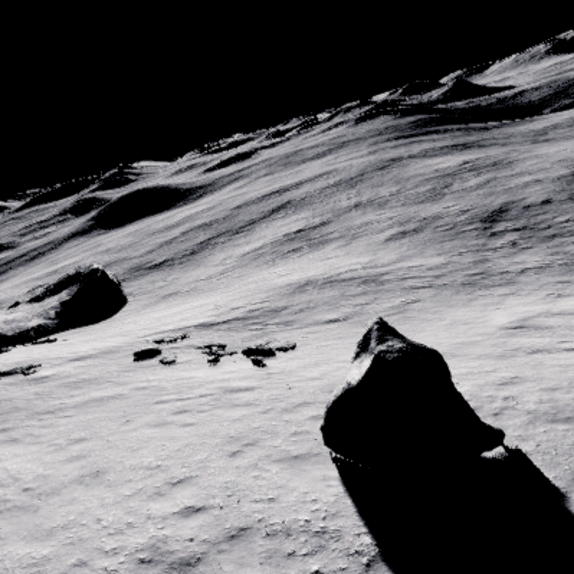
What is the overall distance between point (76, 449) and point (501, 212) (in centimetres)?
4163

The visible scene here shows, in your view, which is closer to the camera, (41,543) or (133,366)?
(41,543)

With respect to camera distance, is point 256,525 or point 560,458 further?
point 560,458

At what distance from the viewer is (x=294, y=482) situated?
8173 millimetres

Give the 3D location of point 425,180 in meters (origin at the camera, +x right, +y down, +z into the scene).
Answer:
(17.85, -13.54, 64.87)

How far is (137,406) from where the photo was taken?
1315 centimetres

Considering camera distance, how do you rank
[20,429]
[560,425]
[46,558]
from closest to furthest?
[46,558] → [560,425] → [20,429]

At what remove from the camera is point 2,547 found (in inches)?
279

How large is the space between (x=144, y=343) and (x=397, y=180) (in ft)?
179

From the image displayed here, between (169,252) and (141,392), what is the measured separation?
62.9 m

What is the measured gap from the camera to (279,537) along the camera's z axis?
6.75 m

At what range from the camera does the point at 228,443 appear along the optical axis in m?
9.99

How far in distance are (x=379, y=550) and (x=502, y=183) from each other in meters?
52.7

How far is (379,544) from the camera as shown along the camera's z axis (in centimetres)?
645

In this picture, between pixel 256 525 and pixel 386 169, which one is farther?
pixel 386 169

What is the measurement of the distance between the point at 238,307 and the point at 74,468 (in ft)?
67.4

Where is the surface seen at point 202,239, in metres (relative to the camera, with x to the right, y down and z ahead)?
(-14.30, -7.44, 76.51)

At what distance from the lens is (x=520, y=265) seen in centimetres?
2961

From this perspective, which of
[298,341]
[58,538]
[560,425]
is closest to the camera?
[58,538]

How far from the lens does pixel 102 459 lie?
982cm

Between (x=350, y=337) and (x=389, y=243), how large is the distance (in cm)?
2344

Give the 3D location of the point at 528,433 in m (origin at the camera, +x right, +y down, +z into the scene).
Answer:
(4.82, 3.00, 9.39)

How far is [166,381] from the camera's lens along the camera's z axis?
15520 millimetres
